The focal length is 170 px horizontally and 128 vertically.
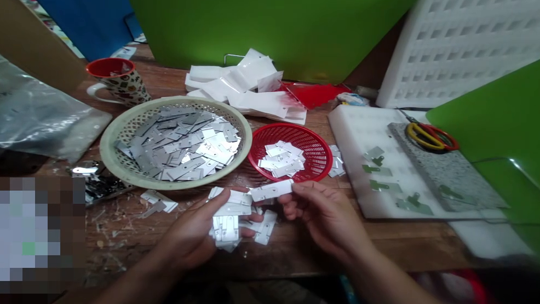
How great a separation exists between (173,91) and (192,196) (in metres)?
0.36

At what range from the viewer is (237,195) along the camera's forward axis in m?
0.28

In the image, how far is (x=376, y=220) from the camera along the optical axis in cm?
38.8

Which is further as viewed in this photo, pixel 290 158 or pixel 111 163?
pixel 290 158

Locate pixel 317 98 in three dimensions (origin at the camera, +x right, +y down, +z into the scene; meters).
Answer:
(0.150, -0.227, 0.534)

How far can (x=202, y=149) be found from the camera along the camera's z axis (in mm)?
300

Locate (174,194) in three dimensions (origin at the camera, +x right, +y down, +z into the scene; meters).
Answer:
(-0.178, 0.103, 0.324)

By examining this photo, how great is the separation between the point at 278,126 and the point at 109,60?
383 mm

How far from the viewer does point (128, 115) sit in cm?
27.2

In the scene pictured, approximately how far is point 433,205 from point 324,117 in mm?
328

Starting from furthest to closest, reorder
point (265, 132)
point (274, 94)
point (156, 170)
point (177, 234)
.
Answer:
point (274, 94) > point (265, 132) > point (156, 170) > point (177, 234)

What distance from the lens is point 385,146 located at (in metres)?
0.41

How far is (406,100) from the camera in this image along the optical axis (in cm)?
50.8

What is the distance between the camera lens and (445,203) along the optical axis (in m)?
0.35

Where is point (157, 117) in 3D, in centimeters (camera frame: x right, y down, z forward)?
(-22.0, -8.8, 31.1)

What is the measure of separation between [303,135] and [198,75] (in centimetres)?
34.7

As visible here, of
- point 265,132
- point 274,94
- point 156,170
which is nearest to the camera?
point 156,170

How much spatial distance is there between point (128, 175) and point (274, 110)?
32.7 cm

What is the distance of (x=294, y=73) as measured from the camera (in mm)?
522

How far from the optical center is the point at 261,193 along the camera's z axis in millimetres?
258

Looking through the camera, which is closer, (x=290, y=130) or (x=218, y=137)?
(x=218, y=137)

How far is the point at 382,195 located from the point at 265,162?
0.728 feet
